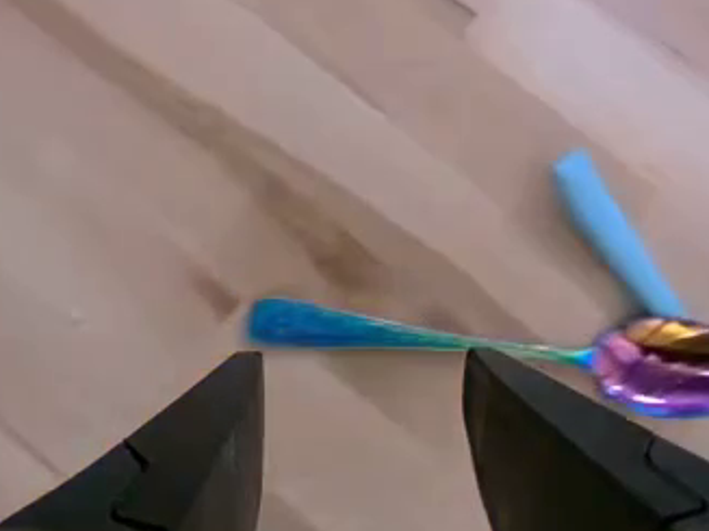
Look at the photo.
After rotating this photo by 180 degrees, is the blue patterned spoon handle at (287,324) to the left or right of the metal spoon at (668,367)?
right
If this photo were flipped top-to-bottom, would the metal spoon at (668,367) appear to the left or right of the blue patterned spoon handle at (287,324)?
right
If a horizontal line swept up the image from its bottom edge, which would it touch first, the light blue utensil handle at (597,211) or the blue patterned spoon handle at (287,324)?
the blue patterned spoon handle
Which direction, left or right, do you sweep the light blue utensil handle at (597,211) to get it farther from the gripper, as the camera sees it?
right
